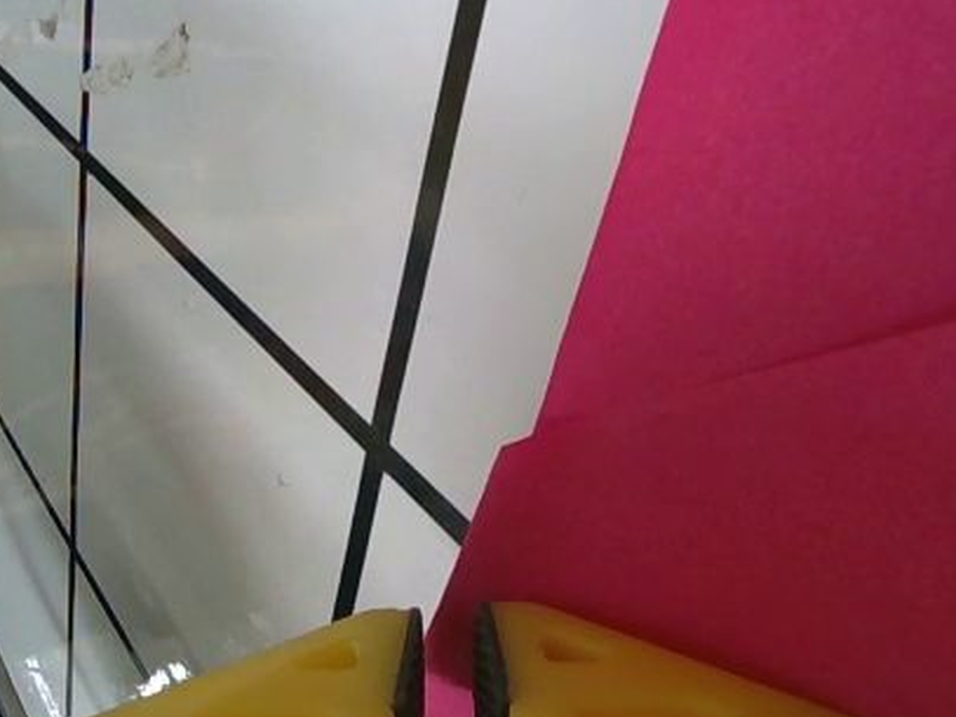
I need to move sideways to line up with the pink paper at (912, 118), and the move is 29 millimetres right.
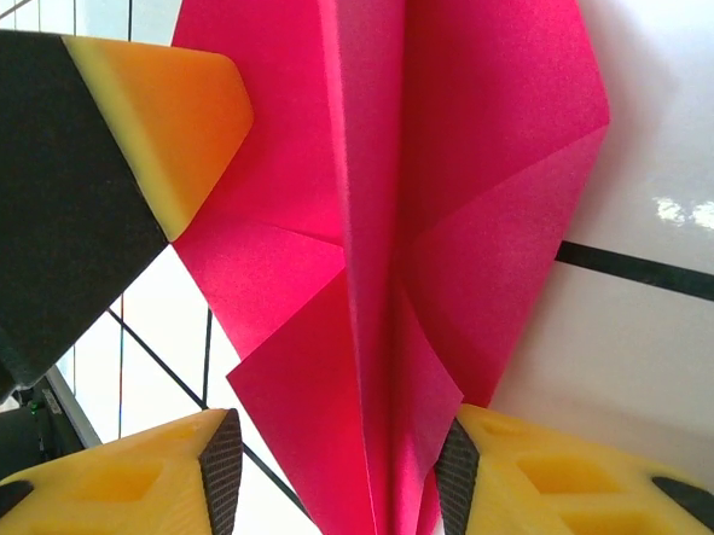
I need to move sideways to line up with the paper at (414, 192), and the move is 16 millimetres right.
